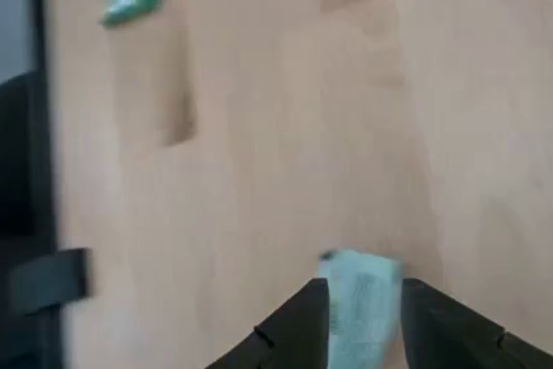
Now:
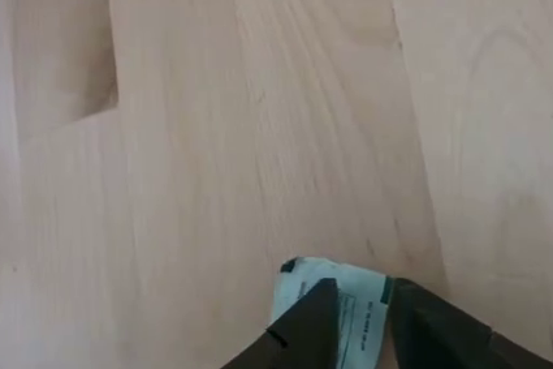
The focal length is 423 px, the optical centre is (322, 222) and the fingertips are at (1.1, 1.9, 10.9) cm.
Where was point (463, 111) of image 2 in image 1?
[454, 138]
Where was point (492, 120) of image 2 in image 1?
[476, 145]
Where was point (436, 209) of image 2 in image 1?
[434, 211]
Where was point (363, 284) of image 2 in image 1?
[380, 268]
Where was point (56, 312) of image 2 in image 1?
[148, 294]
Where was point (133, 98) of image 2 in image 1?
[208, 131]
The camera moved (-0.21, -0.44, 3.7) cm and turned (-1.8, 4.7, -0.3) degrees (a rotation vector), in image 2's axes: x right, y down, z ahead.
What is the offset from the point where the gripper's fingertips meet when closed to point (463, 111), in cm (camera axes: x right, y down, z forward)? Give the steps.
Match in image 1: (454, 138)
Lens distortion: small
Without the rotation = (454, 138) rotated by (1.8, -4.7, 0.3) degrees = (418, 127)
Shift in x = 418 - 463 = -45 px
Pixels from centre = 418 - 322 = 96 px
Depth = (focal length · move right - pixels from centre · move ahead) / shift = (423 · (-0.21) - 96 · 3.7) / (-45) = (-88.83 - 355.2) / (-45) = -444.03 / (-45) = 9.9 cm
Right of the camera = (x - centre x) · depth / focal length = (463 - 322) · 9.9 / 423 = 3.3 cm
Down from the camera = (y - centre y) · depth / focal length = (111 - 222) · 9.9 / 423 = -2.6 cm
Offset = (right, down, depth) - fingertips = (3.3, -2.6, 9.9) - (1.1, 1.9, 10.9) = (2.2, -4.5, -1.0) cm
Between the fingers? no
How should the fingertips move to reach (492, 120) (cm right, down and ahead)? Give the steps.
Match in image 1: (476, 145)
Lens distortion: small
Without the rotation = (476, 145) rotated by (1.8, -4.7, 0.3) degrees = (439, 134)
Shift in x = 439 - 492 = -53 px
Pixels from centre = 439 - 322 = 117 px
Depth = (focal length · move right - pixels from centre · move ahead) / shift = (423 · (-0.21) - 117 · 3.7) / (-53) = (-88.83 - 432.9) / (-53) = -521.73 / (-53) = 9.8 cm
Right of the camera = (x - centre x) · depth / focal length = (492 - 322) · 9.8 / 423 = 3.9 cm
Down from the camera = (y - centre y) · depth / focal length = (120 - 222) · 9.8 / 423 = -2.4 cm
Offset = (right, down, depth) - fingertips = (3.9, -2.4, 9.8) - (1.1, 1.9, 10.9) = (2.8, -4.3, -1.1) cm
Between the fingers? no
